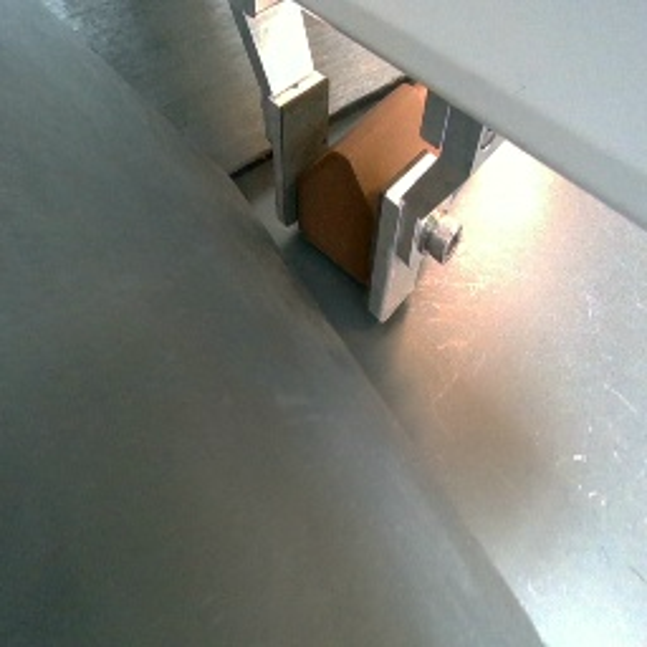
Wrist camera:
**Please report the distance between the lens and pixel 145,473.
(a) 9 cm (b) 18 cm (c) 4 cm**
c

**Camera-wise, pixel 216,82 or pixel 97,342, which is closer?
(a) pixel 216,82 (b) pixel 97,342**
b

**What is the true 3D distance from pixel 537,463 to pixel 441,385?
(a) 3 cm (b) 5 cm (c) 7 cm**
a

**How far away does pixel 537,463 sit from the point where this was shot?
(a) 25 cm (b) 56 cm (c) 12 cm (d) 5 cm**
c

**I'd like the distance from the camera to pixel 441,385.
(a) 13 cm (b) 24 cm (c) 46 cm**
a

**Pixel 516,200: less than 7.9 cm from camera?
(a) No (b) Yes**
a

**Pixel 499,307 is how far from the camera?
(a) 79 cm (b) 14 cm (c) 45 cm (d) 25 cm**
b

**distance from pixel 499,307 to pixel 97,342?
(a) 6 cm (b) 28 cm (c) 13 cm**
c

